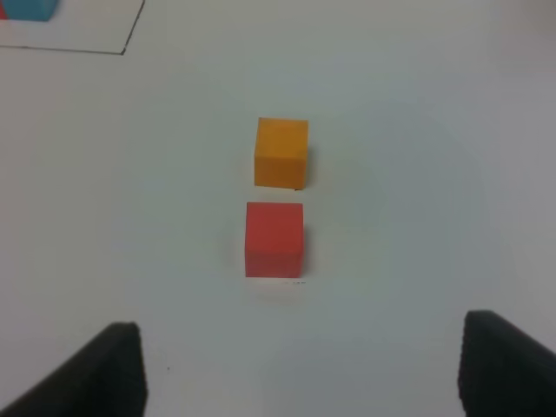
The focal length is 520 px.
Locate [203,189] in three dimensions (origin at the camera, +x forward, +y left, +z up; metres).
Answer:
(0.433, 0.060, 0.018)

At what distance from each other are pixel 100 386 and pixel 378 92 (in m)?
0.46

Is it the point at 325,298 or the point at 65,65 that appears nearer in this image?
the point at 325,298

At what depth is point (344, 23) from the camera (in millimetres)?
581

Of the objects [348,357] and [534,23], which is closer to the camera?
[348,357]

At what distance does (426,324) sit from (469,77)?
283 mm

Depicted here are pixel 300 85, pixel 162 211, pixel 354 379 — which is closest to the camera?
pixel 354 379

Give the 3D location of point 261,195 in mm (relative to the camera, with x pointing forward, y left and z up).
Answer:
(432, 12, 13)

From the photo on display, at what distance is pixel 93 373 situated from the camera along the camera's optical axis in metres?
0.09

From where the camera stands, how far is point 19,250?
393 mm

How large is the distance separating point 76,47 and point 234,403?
39.3 centimetres

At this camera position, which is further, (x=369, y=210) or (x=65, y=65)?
(x=65, y=65)

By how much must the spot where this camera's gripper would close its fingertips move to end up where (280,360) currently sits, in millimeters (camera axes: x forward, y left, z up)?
(226, 2, -68)

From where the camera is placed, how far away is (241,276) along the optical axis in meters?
0.38

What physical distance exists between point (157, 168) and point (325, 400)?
0.767 ft

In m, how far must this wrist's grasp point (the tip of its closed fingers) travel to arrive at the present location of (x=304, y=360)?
0.24

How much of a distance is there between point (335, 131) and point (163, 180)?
0.16 metres

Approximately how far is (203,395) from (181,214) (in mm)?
146

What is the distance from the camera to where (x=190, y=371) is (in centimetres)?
34.0

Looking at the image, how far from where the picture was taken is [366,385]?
0.34 meters

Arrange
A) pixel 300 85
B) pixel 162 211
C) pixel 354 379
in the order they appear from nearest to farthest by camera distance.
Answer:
pixel 354 379
pixel 162 211
pixel 300 85

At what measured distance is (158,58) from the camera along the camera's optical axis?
0.53 metres

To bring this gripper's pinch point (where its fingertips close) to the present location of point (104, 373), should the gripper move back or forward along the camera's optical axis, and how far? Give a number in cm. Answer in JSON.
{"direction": "back", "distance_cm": 2.3}

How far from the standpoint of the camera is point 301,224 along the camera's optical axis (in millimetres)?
369

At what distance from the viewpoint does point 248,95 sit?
50.3cm

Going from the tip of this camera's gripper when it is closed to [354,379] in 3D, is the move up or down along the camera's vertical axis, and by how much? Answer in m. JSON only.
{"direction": "down", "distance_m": 0.077}

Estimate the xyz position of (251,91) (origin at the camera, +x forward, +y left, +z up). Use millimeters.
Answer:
(507, 24, 116)
